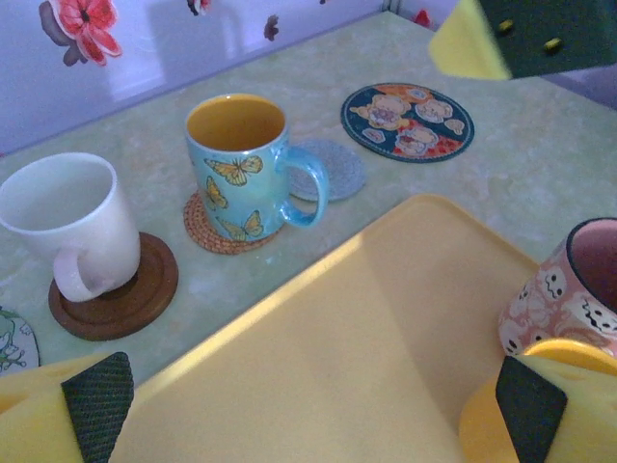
Input: Reading this image like a line of Arabic text, which would you reach first, the butterfly cup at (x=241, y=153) or the white mug?
Output: the butterfly cup
Input: If a bug swapped left and right in a detector, which object would it wrongly call the right one, the white mug or the butterfly cup?
Output: the white mug
Input: Does a rightward nudge carry the wooden coaster at (x=108, y=317) away from the centre or toward the centre of the image?
Output: toward the centre
Input: Would you need to subtract from the wooden coaster at (x=108, y=317)'s x-coordinate to reach the centre's x?
Output: no
